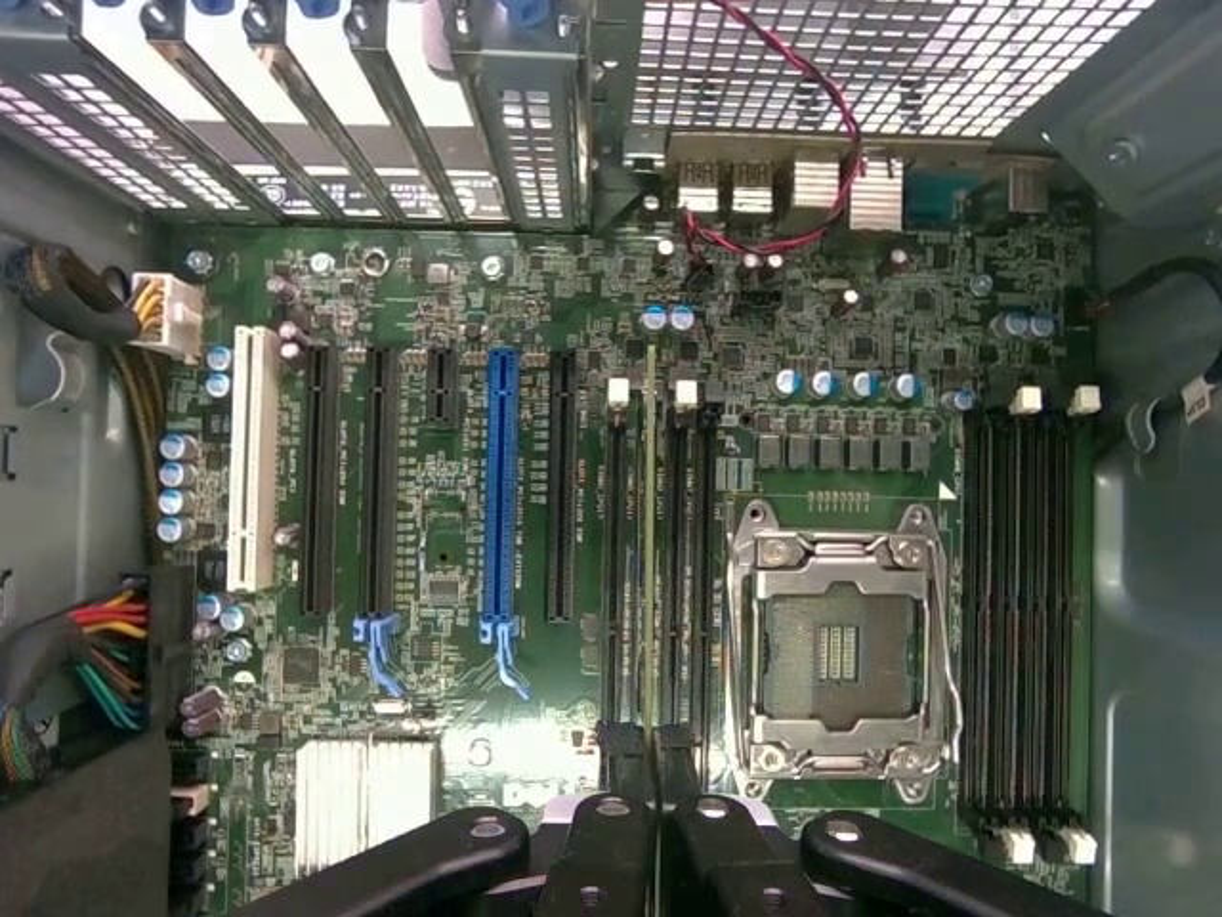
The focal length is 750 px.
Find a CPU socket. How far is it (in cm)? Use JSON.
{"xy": [842, 679], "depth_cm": 25.6}
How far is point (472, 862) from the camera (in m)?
0.084
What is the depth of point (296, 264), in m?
0.258
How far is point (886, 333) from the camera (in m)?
0.262
